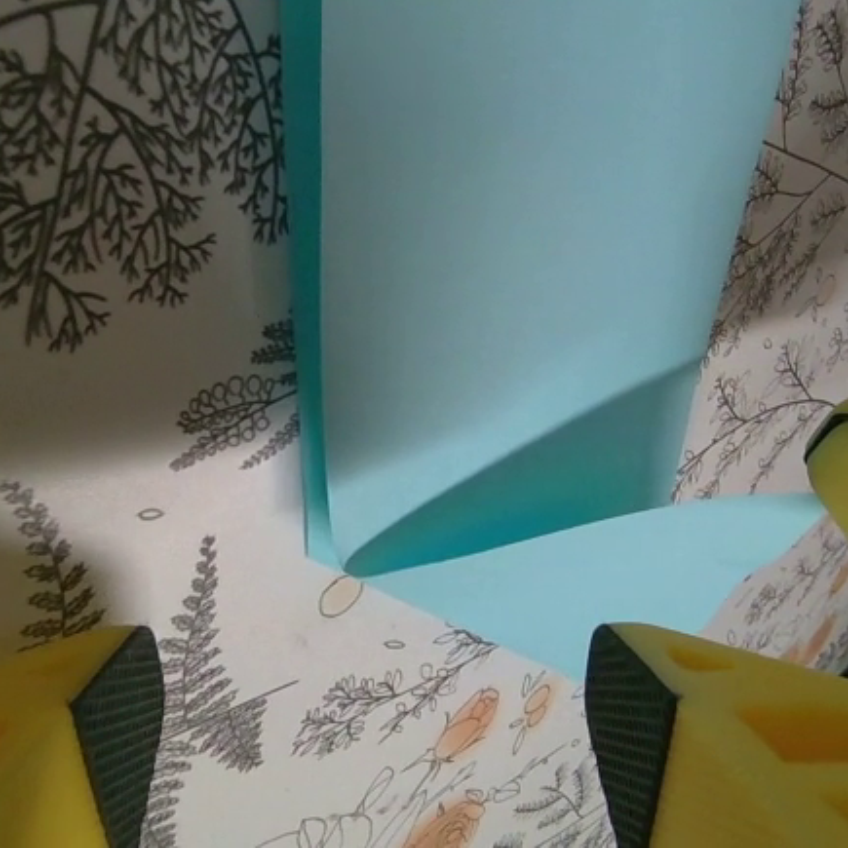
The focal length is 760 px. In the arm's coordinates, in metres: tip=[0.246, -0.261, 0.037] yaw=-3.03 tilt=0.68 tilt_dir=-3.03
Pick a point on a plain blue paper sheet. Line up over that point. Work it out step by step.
Plain blue paper sheet: pixel (529, 96)
Going straight down, the gripper lands at: (271, 565)
Offset right in the picture ≈ 0.044 m
Offset up in the picture ≈ 0.061 m
Picture right, in the arm's axes = (cos(yaw), sin(yaw)) = (cos(-3.03), sin(-3.03)) = (-0.994, -0.111)
Picture up, in the arm's axes = (-sin(yaw), cos(yaw)) = (0.111, -0.994)
Move = offset right × picture right + offset up × picture up = 0.044 × (-0.994, -0.111) + 0.061 × (0.111, -0.994) = (-0.037, -0.066) m
Target = tip + move = (0.246, -0.261) + (-0.037, -0.066) = (0.209, -0.327) m
Length of the move = √((-0.037)² + (-0.066)²) = 0.076 m
Lined up before moving (within 0.02 m)? 0.076 ≥ 0.02, so no
